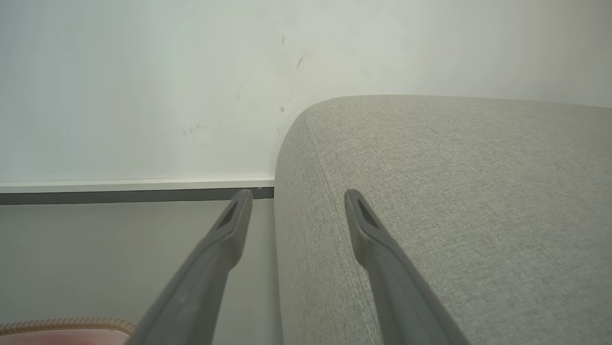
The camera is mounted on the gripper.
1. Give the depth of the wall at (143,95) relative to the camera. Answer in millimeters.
427 millimetres
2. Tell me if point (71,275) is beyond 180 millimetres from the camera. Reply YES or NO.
YES
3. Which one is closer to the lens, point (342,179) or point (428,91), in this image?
point (342,179)
